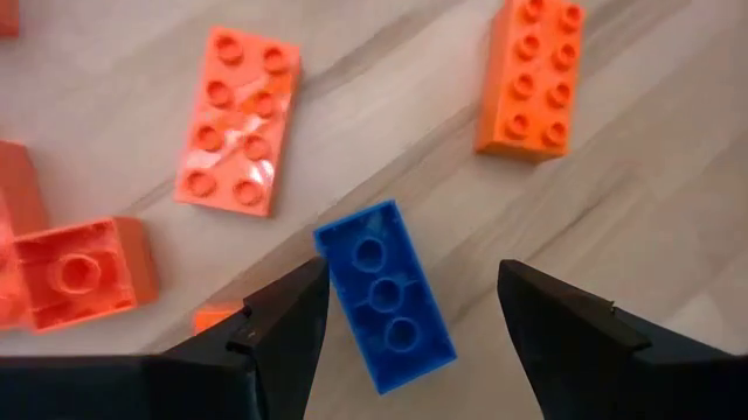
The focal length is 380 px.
- Do you know how far the fingertips are from the small blue block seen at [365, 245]? I need it in mm. Digits only.
= 34
- so is the orange brick seen at [227, 179] left of the tool tip or what
= Yes
- Along the gripper's pointing direction, how far is the fingertip plane from the orange brick seen at [227, 179]? I need it in mm. Digits only.
= 34
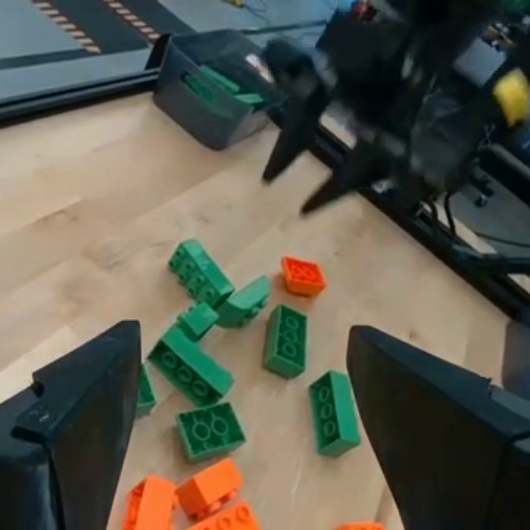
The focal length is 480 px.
- Do you know how far the fingertips are from the orange brick seen at [304, 277]? I need it in mm. Digits only.
= 409
- so is the green brick seen at [330, 390] left of the tool tip or what
= No
- Along the gripper's pointing direction, how far is the fingertip plane from the green brick seen at [330, 390]? I need it in mm. Digits only.
= 256
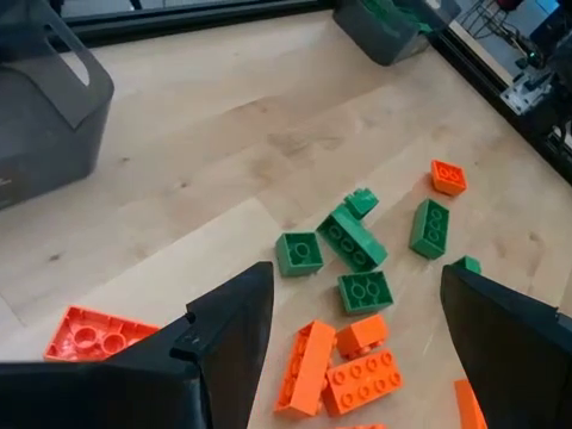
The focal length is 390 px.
- Do you know how far the fingertips are from the orange brick seen at [366, 379]? I need it in mm. Digits only.
= 219
- so is the grey bin seen at [22, 111] left of the tool tip or what
= Yes
- Along the gripper's pointing direction, how far is the fingertip plane from the green brick seen at [431, 215]? I need it in mm. Digits only.
= 314
